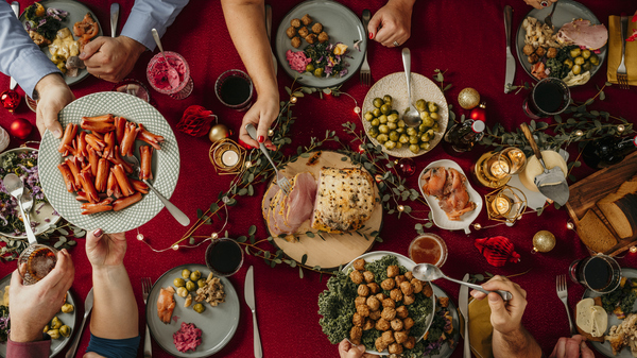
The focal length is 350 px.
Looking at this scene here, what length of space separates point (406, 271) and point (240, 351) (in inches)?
47.7

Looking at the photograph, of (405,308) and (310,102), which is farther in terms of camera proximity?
(310,102)

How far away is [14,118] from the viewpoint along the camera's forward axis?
2348mm

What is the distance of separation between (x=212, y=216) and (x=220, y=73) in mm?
1001

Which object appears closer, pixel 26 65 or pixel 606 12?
pixel 26 65

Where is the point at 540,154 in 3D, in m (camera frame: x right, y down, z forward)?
(1.39, -0.15, 2.17)

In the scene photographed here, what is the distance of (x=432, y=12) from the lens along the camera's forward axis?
8.27 feet

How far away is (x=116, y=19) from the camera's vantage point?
2.36 m

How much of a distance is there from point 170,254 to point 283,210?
86 cm

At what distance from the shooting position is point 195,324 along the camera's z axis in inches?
86.0

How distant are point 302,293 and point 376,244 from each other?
59cm

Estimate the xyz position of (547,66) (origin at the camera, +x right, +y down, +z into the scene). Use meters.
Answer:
(1.55, -0.76, 2.35)

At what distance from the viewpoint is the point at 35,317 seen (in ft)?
6.25

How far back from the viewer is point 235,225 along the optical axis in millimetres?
2338

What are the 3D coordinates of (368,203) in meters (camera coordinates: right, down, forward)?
(0.30, 0.14, 2.04)

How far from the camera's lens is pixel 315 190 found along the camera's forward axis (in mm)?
2152

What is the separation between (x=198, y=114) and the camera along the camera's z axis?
2.26 meters

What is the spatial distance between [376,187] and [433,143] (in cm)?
48

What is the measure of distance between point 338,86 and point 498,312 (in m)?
1.69

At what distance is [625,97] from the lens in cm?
243
